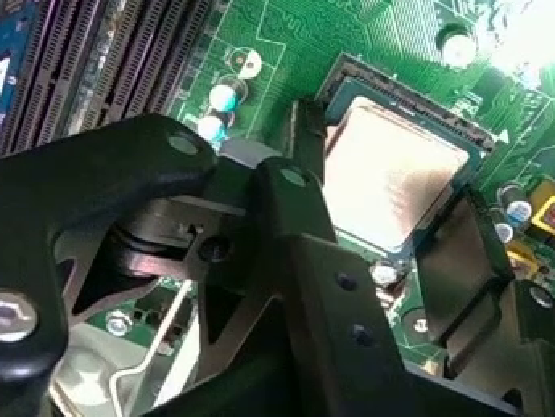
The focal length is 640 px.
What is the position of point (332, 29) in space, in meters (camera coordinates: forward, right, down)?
(0.140, 0.012, -0.039)

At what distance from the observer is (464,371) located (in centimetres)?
11.8

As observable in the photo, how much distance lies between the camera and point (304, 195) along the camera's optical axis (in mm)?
109

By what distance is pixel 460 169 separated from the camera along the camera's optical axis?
149 mm

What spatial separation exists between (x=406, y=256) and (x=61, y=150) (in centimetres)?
10.0

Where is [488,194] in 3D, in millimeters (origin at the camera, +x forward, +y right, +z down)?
(157, 53, -4)

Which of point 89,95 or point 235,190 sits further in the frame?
point 89,95

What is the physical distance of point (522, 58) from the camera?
5.44 inches

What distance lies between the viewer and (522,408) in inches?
3.62

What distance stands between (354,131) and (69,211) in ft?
0.259

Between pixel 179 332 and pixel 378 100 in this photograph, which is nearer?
pixel 378 100

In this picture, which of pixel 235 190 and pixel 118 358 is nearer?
pixel 235 190

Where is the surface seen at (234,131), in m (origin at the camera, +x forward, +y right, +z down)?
(0.156, -0.010, -0.019)

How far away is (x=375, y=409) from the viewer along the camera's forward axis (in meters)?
0.070

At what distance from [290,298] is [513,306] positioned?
0.049 metres

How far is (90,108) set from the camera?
0.495 ft

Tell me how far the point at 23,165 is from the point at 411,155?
0.291 feet

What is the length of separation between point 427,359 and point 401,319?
0.75 inches

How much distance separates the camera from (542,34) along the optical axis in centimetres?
13.5

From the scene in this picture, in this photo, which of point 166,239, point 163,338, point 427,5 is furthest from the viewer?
point 163,338

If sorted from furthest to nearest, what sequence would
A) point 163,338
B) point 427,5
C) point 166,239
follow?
point 163,338
point 427,5
point 166,239

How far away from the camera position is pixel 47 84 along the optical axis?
0.485ft

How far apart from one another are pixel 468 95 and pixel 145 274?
0.274 feet
